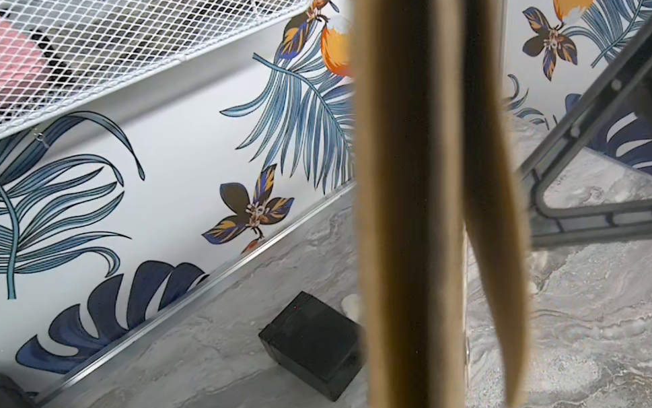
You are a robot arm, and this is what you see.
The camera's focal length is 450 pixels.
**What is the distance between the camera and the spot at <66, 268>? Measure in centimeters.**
56.0 centimeters

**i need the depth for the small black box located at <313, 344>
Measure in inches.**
19.5 inches

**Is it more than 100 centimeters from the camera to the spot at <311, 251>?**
nope

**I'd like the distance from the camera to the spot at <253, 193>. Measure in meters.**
0.648 meters

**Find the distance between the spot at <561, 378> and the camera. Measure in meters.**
0.433 meters

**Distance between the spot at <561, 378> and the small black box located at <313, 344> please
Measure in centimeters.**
27.3 centimeters

